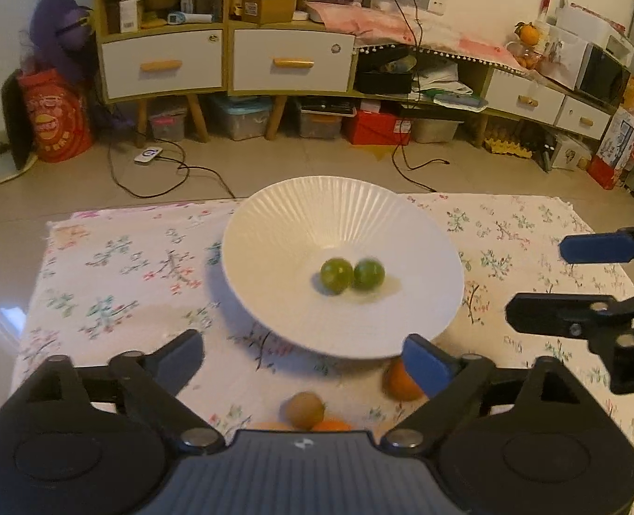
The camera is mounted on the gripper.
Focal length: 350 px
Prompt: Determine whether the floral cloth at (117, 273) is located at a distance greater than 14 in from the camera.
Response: No

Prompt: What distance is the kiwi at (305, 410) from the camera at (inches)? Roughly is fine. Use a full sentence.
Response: Looking through the camera, the kiwi at (305, 410) is about 8 in away.

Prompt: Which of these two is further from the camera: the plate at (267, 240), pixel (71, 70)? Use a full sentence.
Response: Checking the plate at (267, 240) against pixel (71, 70), the farther from the camera turns out to be pixel (71, 70).

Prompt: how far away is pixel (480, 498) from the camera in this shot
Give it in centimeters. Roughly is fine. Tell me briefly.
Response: Pixel (480, 498) sits 4 cm from the camera.

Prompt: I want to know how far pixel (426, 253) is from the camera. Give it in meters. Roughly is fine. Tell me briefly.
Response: The distance between the lens and pixel (426, 253) is 0.33 m.

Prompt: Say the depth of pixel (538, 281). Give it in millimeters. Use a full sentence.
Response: Seen from the camera, pixel (538, 281) lies at a depth of 356 mm.

